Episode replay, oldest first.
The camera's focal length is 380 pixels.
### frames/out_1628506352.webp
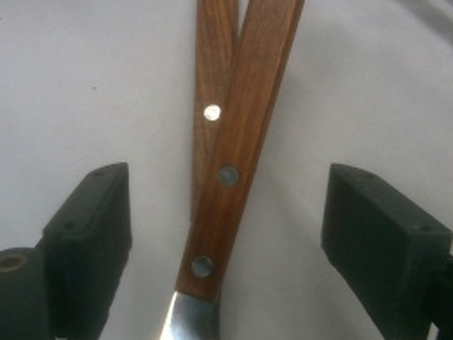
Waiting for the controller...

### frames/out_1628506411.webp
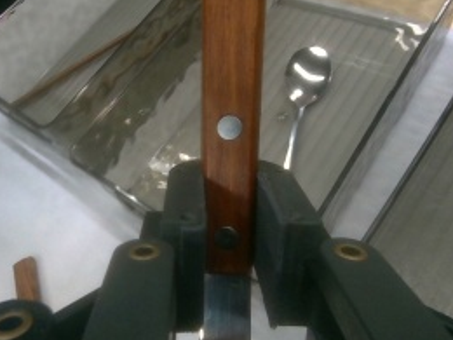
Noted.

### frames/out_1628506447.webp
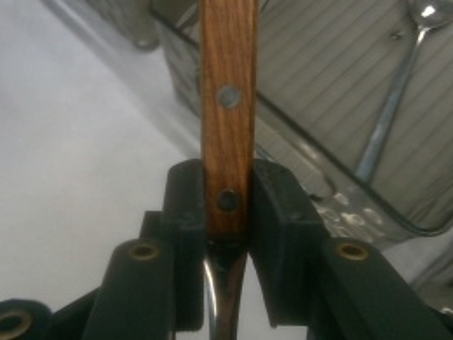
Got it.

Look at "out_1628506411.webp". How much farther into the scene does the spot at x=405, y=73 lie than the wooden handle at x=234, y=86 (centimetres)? 13.9 cm
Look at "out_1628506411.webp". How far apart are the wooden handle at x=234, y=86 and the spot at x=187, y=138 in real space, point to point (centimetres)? 24.2 cm
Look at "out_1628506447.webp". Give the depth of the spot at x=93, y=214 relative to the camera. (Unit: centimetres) 21.5 cm
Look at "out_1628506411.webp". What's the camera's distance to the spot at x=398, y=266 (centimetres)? 24.1 cm
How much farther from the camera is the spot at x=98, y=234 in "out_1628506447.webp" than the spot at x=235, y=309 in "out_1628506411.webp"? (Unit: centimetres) 12.1 cm
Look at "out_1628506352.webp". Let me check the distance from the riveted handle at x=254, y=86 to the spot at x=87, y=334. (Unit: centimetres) 7.9 cm
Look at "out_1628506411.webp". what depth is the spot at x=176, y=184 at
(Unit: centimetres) 8.9 cm
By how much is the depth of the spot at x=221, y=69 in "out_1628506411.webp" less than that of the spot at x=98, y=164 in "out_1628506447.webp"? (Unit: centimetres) 14.8 cm
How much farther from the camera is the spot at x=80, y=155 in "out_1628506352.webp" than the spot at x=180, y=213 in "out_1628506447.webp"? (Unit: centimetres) 7.0 cm
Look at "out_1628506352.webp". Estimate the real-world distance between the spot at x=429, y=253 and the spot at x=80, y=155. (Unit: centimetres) 12.1 cm
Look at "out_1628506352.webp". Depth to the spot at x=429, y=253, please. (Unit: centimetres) 7.0 cm
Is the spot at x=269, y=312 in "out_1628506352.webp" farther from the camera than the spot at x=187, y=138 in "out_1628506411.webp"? no
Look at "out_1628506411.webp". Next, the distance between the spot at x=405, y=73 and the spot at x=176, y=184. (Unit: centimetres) 17.9 cm
